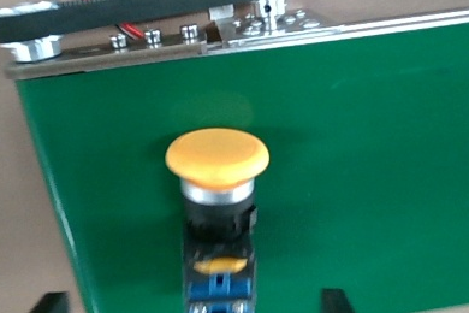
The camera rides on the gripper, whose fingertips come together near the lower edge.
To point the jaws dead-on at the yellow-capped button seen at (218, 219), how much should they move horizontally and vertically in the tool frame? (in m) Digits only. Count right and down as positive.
0.007, -0.024
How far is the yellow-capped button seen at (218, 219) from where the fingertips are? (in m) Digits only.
0.034
